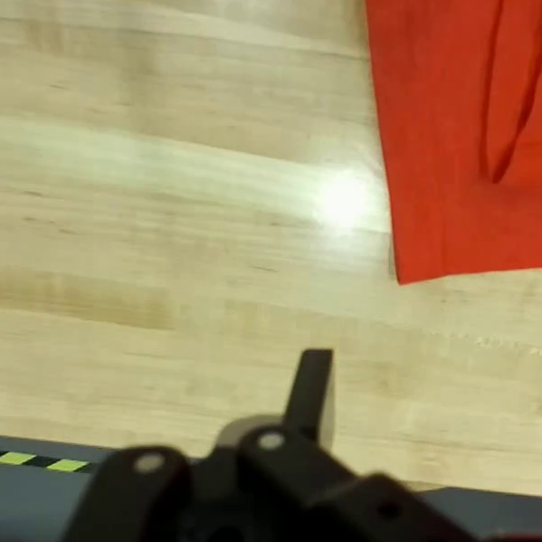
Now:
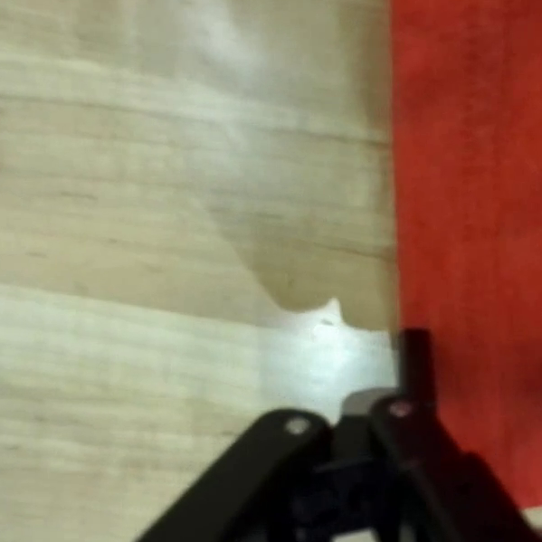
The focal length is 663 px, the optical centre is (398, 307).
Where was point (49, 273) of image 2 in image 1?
[177, 130]
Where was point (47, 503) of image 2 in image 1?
[174, 263]
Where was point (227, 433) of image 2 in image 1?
[274, 224]
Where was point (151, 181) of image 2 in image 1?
[232, 79]
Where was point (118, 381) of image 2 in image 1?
[214, 192]
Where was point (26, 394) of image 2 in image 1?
[164, 198]
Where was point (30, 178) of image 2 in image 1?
[168, 77]
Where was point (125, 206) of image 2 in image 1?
[218, 93]
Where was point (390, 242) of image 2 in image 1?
[363, 113]
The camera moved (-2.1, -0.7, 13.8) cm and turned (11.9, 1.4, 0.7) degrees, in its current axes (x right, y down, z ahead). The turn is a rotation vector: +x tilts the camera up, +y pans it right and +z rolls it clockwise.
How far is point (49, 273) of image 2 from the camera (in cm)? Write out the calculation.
Match in image 1: (177, 130)
Lens distortion: small
With the camera's turn undone = (177, 130) rotated by (-11.9, -1.4, -0.7) degrees = (165, 274)
Shift in x = 165 - 49 = 116 px
Pixels from centre = 165 - 398 = -233 px
Depth = (focal length * move right - pixels from centre * move ahead) / shift = (663 * (-2.1) - (-233) * 13.8) / 116 = (-1392.3 - (-3215.4)) / 116 = 1823.1 / 116 = 15.7 cm
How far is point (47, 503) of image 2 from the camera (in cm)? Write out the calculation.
Match in image 1: (174, 263)
Lens distortion: small
With the camera's turn undone = (174, 263) rotated by (-11.9, -1.4, -0.7) degrees = (154, 405)
Shift in x = 154 - 47 = 107 px
Pixels from centre = 154 - 398 = -244 px
Depth = (focal length * move right - pixels from centre * move ahead) / shift = (663 * (-2.1) - (-244) * 13.8) / 107 = (-1392.3 - (-3367.2)) / 107 = 1974.9 / 107 = 18.5 cm
